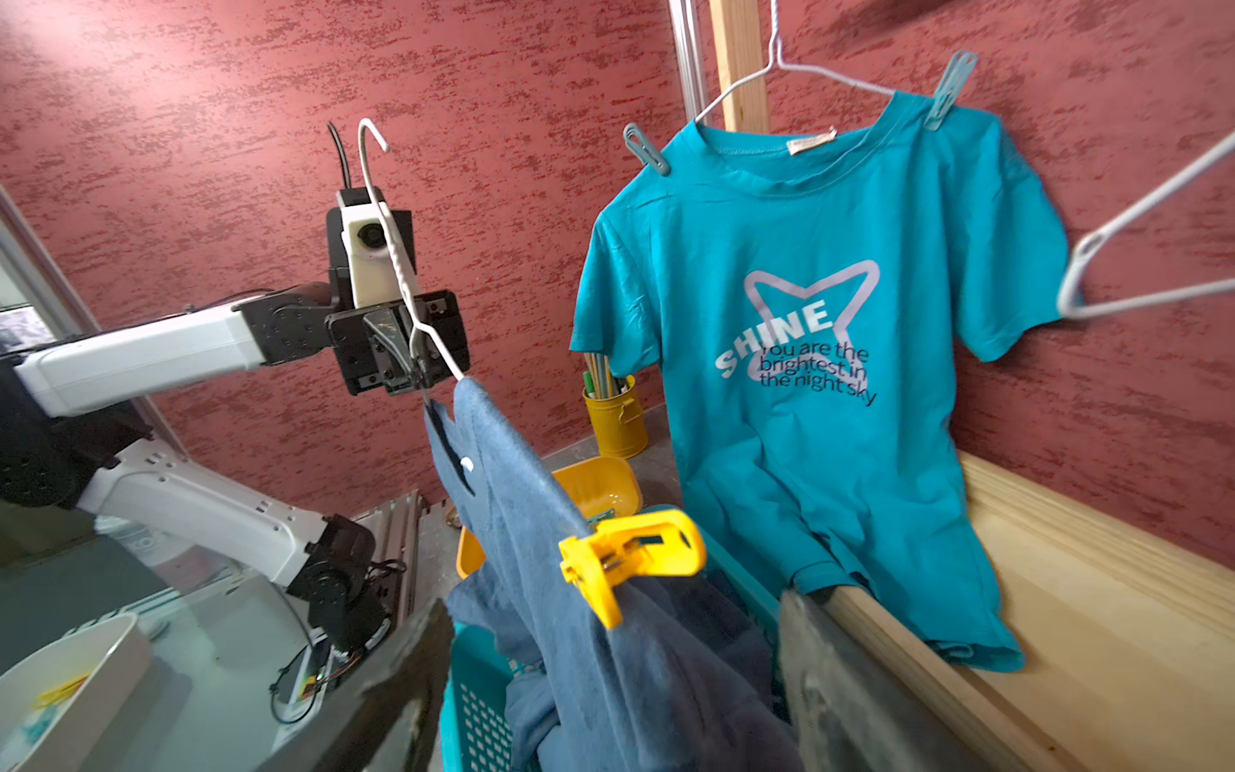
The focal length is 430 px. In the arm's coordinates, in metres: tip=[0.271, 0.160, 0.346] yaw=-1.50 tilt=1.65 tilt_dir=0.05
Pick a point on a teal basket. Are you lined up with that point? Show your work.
Teal basket: pixel (473, 725)
Spot straight below the gripper: below the picture
Gap right in the picture ~ -0.174 m
Gap up in the picture ~ 0.156 m
Picture right, in the arm's axes = (cos(yaw), sin(yaw)) = (cos(-1.50), sin(-1.50)) = (0.071, -0.997)
Picture up, in the arm's axes = (-sin(yaw), cos(yaw)) = (0.997, 0.071)
Move = gap right * picture right + gap up * picture up = -0.174 * (0.071, -0.997) + 0.156 * (0.997, 0.071) = (0.143, 0.185) m
Target = tip + move = (0.271, 0.160) + (0.143, 0.185) = (0.414, 0.345) m
Length of the move = sqrt(0.143**2 + 0.185**2) = 0.234 m
Lined up (within 0.02 m)? 0.234 >= 0.02, so no
